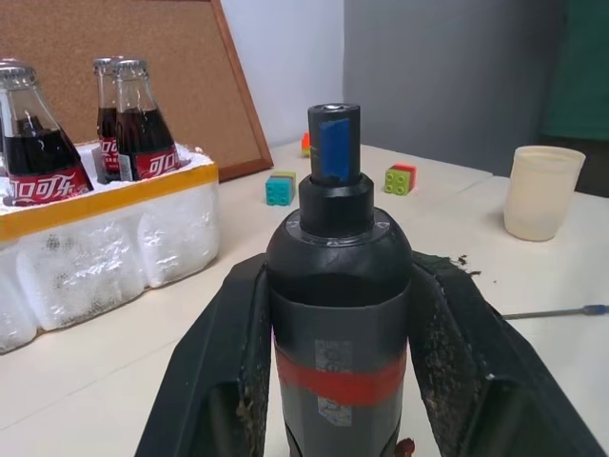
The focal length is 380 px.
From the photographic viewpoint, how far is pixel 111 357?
26.6 centimetres

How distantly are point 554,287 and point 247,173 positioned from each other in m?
0.47

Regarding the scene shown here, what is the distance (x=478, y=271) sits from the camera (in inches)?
13.65

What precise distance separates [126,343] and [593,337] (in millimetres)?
336

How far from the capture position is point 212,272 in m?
0.36

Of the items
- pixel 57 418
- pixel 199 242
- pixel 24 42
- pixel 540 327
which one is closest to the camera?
pixel 57 418

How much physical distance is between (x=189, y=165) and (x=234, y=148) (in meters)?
0.31

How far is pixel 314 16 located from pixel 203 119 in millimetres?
404

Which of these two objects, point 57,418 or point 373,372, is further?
point 57,418

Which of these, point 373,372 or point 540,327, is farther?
point 540,327

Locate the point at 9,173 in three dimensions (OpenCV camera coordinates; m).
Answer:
(-0.211, -0.042, 0.264)

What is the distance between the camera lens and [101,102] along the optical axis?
0.36 m

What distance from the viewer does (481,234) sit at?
41.5 cm

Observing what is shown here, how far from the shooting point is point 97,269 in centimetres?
29.1

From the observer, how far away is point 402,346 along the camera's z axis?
0.09 meters

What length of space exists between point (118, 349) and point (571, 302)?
0.35 m

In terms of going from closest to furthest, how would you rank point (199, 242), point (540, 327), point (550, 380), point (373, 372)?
point (550, 380) → point (373, 372) → point (540, 327) → point (199, 242)

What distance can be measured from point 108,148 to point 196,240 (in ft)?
0.44

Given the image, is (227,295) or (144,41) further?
(144,41)

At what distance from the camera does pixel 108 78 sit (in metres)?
0.34

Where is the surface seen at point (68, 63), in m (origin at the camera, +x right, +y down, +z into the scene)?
(-0.304, -0.217, 0.476)

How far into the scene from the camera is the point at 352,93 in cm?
93.1

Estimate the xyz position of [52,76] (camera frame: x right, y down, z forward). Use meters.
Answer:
(-0.316, -0.195, 0.463)
